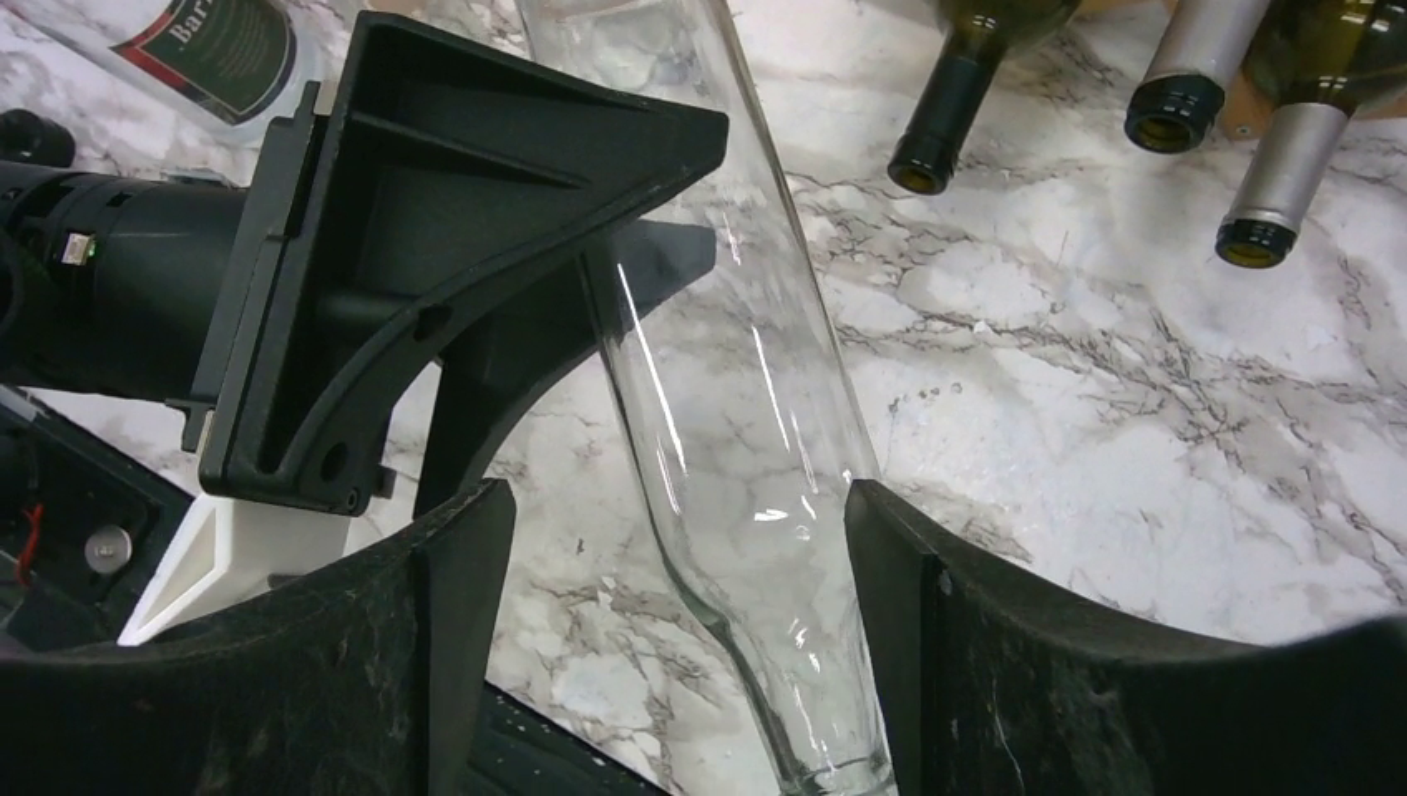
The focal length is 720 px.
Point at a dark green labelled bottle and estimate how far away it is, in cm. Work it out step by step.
Position in the image: (1180, 98)
Opposite edges: (1157, 50), (1226, 84)
Apparent span = √((1226 − 1157)² + (84 − 50)²) = 77 px
True span ≈ 2.6 cm
Depth = focal length × true span / apparent span = 720 × 2.6 / 77 = 24.3 cm
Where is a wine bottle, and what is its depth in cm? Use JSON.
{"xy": [1326, 58], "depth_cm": 31.6}
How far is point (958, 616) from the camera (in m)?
0.085
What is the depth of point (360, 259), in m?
0.151
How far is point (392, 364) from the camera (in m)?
0.142
